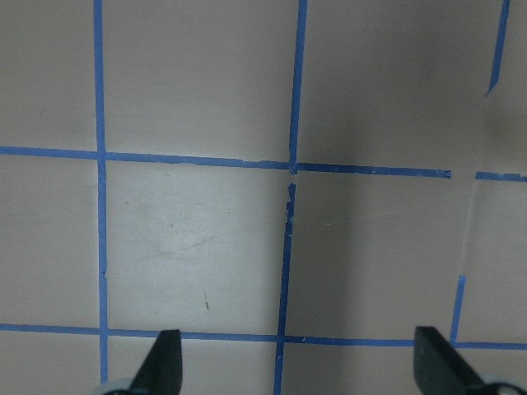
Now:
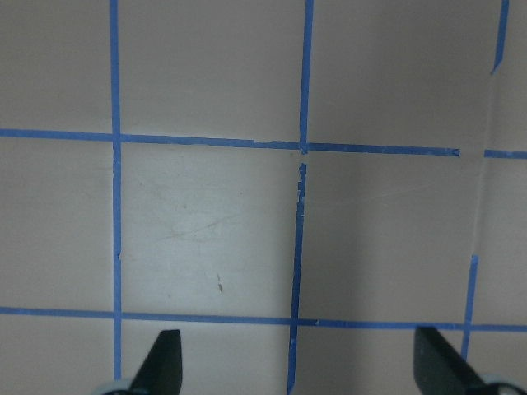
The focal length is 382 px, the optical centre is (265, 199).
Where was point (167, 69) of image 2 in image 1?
[153, 86]
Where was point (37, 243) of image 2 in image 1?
[21, 260]
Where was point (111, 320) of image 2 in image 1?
[97, 336]
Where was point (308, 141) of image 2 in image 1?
[297, 161]
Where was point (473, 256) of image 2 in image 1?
[461, 276]
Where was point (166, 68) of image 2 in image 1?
[152, 85]
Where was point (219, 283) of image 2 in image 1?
[206, 301]
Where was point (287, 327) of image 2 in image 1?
[274, 344]
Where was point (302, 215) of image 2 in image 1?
[290, 235]
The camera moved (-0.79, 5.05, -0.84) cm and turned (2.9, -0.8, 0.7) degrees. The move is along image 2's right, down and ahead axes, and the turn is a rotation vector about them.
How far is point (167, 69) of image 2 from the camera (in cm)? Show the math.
Same point in image 1: (153, 86)
Lens distortion: small
Without the rotation = (153, 86) rotated by (-2.9, 0.8, -0.7) degrees = (159, 108)
Parallax in y = 108 - 69 = 39 px
Pixels from centre = 108 - 199 = -91 px
Depth = (focal length * move down - pixels from centre * move ahead) / parallax = (382 * 5.05 - (-91) * (-0.84)) / 39 = (1929.1 - 76.44) / 39 = 1852.66 / 39 = 47.5 cm
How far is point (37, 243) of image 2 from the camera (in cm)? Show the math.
Same point in image 1: (21, 260)
Lens distortion: small
Without the rotation = (21, 260) rotated by (-2.9, 0.8, -0.7) degrees = (27, 282)
Parallax in y = 282 - 243 = 39 px
Pixels from centre = 282 - 199 = 83 px
Depth = (focal length * move down - pixels from centre * move ahead) / parallax = (382 * 5.05 - 83 * (-0.84)) / 39 = (1929.1 - (-69.72)) / 39 = 1998.82 / 39 = 51.3 cm
